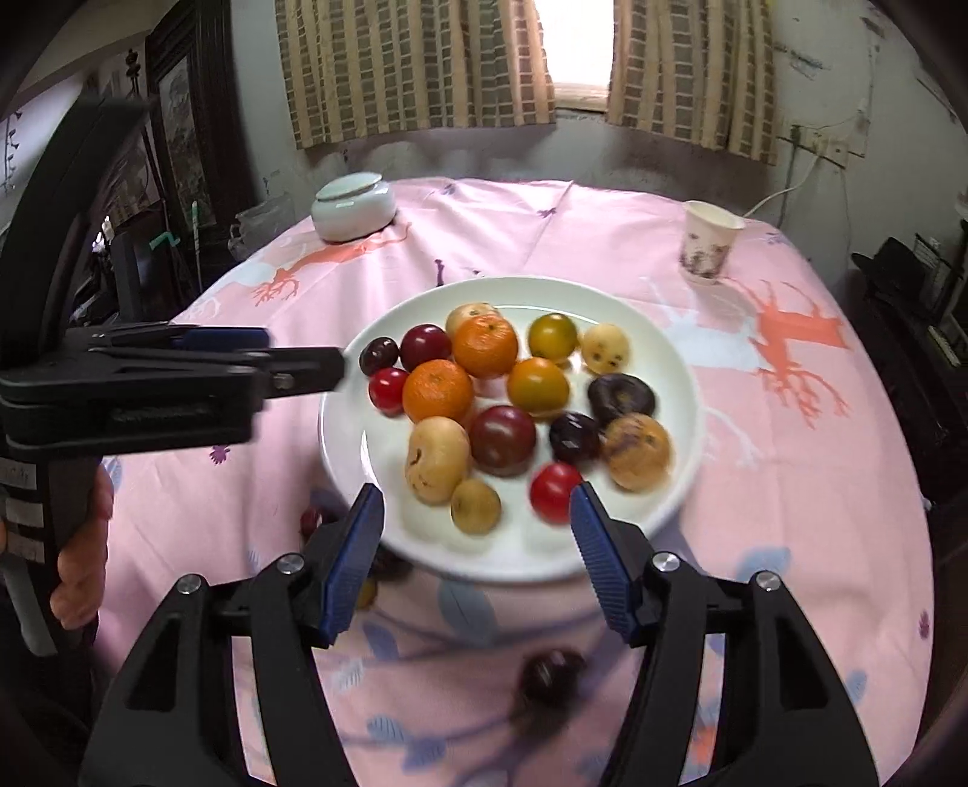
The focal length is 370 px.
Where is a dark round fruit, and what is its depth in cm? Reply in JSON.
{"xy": [551, 675], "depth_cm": 13.2}
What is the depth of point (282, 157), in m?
1.17
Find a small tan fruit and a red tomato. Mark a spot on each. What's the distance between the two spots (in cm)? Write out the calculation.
Small tan fruit: pixel (477, 506), depth ≈ 18.4 cm
Red tomato: pixel (554, 491), depth ≈ 18.7 cm
Gap across the image ≈ 4.1 cm
Depth gap = 18.7 − 18.4 = 0.3 cm
Distance = √(gap across the image² + depth gap²) = √(4.1² + 0.3²) = 4.1 cm
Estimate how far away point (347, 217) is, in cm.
48.8
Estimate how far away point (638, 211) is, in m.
0.50
